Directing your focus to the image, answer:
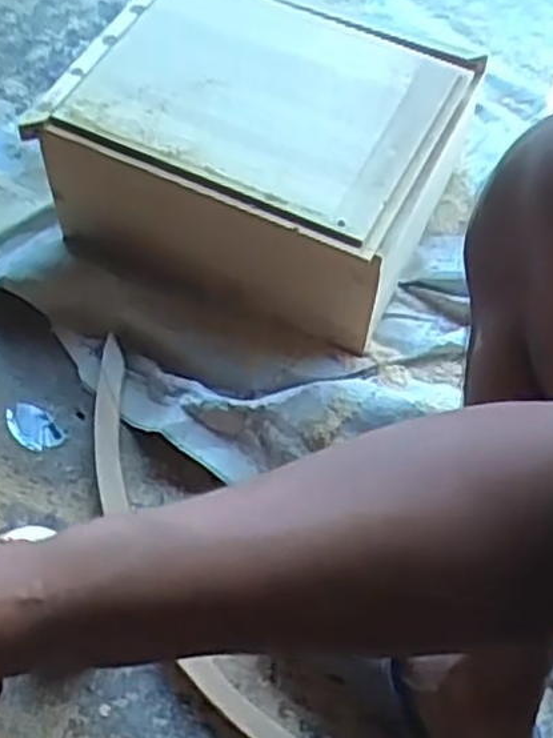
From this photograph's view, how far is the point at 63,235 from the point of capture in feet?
3.106

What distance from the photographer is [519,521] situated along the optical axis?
28.0cm

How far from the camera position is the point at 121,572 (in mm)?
261

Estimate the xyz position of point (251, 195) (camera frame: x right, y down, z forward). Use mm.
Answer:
(-23, -154, 796)

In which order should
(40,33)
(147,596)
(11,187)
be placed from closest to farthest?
(147,596), (11,187), (40,33)

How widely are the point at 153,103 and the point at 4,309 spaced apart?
250 millimetres

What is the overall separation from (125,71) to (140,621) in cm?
70.0

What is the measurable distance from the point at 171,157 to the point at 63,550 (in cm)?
59.5

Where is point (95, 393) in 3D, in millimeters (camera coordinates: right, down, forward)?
(-175, 24, 845)

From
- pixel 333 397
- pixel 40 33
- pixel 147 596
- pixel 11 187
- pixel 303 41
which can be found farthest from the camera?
pixel 40 33

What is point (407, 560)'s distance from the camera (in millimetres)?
283

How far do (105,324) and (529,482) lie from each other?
647mm

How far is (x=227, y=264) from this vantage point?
0.866m

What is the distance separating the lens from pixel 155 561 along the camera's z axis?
10.44 inches

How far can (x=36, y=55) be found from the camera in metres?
1.131

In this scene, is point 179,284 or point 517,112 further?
point 517,112

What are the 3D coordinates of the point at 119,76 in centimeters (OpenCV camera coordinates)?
(-15.0, -27.6, 85.6)

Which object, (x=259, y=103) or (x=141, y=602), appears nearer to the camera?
(x=141, y=602)

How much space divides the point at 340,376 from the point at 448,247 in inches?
8.27

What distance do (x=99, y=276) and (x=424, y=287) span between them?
331mm

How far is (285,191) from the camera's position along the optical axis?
0.792 meters

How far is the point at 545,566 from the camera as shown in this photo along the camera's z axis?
0.284m

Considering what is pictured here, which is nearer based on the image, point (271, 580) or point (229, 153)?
point (271, 580)
